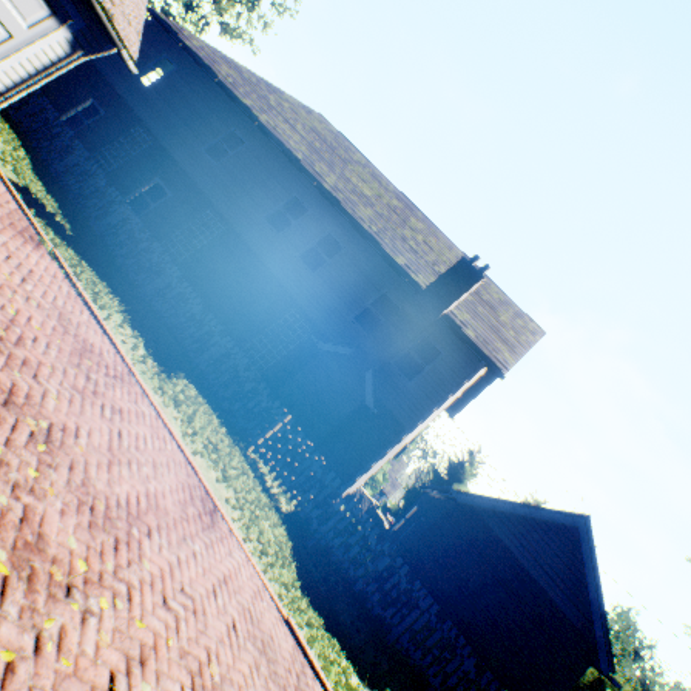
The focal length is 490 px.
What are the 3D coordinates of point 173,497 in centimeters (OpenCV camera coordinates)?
(-223, 194, 678)

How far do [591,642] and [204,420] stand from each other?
39.2 feet

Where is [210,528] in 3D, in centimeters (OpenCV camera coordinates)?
(-187, 251, 729)

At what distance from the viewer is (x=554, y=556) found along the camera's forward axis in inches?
567

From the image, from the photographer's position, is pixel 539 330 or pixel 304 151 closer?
pixel 304 151

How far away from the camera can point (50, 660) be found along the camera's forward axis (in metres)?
3.30

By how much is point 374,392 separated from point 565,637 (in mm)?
8272

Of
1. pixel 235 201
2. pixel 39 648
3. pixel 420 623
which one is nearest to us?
pixel 39 648

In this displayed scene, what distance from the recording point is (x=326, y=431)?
15081 millimetres

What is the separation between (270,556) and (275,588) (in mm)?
832

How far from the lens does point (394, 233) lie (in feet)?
60.8

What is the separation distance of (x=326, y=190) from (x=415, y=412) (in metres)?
8.37

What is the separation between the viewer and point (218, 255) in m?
17.4

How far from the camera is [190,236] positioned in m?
17.7

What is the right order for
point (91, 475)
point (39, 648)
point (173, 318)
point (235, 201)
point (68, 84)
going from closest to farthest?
point (39, 648) → point (91, 475) → point (173, 318) → point (235, 201) → point (68, 84)

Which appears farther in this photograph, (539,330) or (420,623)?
(539,330)

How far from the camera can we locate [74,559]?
4.13 m

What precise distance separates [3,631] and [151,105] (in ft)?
67.6

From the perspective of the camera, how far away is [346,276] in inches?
667

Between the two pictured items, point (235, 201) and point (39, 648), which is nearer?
point (39, 648)

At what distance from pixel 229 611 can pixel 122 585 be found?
2.01 m

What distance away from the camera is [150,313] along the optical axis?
12538 mm

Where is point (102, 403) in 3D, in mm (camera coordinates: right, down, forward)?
(-3129, 710, 6634)
